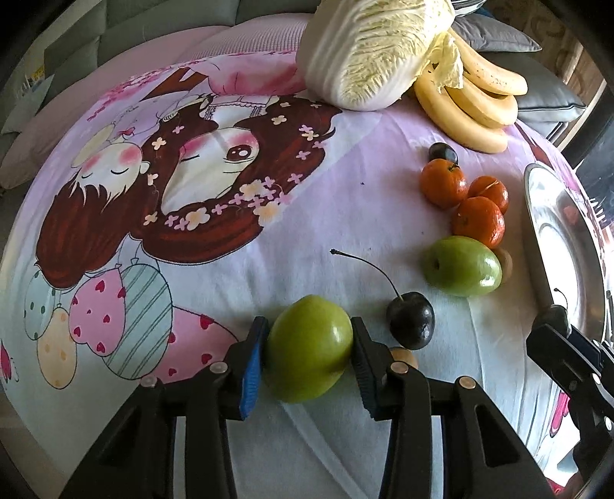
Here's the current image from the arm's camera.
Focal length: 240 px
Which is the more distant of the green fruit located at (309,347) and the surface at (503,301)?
the surface at (503,301)
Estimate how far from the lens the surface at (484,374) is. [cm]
10.9 cm
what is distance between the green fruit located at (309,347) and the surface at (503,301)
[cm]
15.0 cm
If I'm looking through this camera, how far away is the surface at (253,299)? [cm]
12.4 cm
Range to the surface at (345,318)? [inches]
4.0 in
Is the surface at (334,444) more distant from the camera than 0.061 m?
yes
